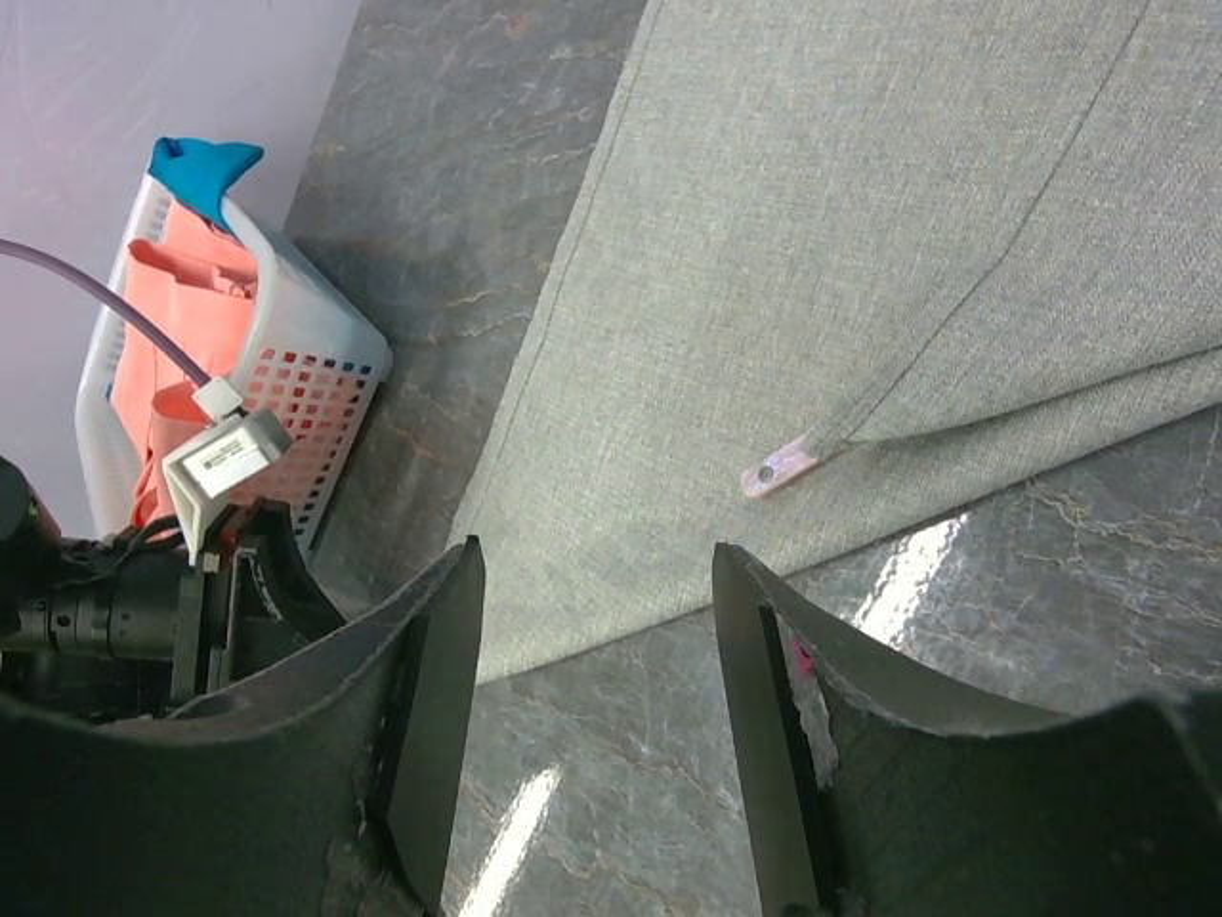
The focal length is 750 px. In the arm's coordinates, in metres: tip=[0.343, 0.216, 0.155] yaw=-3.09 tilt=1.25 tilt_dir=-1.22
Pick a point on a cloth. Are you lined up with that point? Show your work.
Cloth: pixel (905, 230)
Where the gripper would land, going straight down: (880, 602)
Error right in the image ≈ 0.027 m
Error up in the image ≈ 0.128 m
Image right, in the arm's axes = (cos(yaw), sin(yaw)) = (cos(-3.09), sin(-3.09)) = (-0.999, -0.052)
Image up, in the arm's axes = (-sin(yaw), cos(yaw)) = (0.052, -0.999)
Move = error right * image right + error up * image up = 0.027 * (-0.999, -0.052) + 0.128 * (0.052, -0.999) = (-0.020, -0.129) m
Goal = tip + move = (0.343, 0.216) + (-0.020, -0.129) = (0.323, 0.087) m
Distance to move = sqrt((-0.020)^2 + (-0.129)^2) = 0.131 m
Lined up (within 0.02 m)? 0.131 >= 0.02, so no
